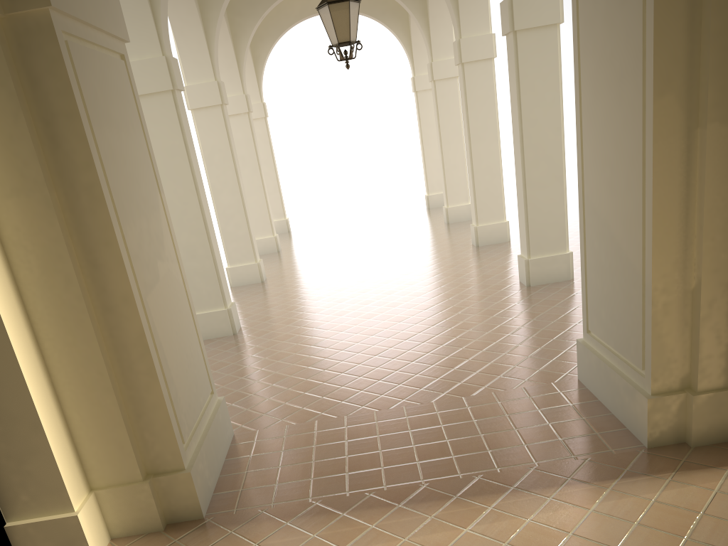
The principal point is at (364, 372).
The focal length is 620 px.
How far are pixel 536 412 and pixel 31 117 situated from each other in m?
4.52

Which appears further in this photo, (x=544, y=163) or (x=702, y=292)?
(x=544, y=163)

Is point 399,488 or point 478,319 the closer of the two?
point 399,488

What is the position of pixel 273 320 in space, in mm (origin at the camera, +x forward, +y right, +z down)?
(10254, -1493, -857)

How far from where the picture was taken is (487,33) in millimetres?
11888

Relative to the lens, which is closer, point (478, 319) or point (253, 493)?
point (253, 493)

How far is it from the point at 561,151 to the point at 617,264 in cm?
479

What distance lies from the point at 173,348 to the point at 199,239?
477cm

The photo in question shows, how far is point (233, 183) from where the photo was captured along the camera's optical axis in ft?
41.6

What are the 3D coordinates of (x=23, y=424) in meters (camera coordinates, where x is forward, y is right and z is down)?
(4.18, -2.28, 0.35)

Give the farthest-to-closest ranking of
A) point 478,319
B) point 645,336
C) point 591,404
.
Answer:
point 478,319 > point 591,404 > point 645,336

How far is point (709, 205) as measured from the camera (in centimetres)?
414

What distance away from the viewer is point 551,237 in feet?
31.1

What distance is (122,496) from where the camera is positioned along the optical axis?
4705mm

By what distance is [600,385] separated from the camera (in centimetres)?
563

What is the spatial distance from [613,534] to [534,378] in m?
2.64

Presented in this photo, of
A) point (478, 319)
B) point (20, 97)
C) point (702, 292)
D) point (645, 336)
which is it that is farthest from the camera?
point (478, 319)

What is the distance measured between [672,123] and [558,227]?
5494 mm

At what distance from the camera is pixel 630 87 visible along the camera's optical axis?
4258 millimetres

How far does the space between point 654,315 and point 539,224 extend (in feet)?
17.2

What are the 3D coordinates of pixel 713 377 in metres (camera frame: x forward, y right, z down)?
(4.59, 2.57, 0.04)

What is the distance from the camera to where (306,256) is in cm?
1560

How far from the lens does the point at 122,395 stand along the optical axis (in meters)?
4.56
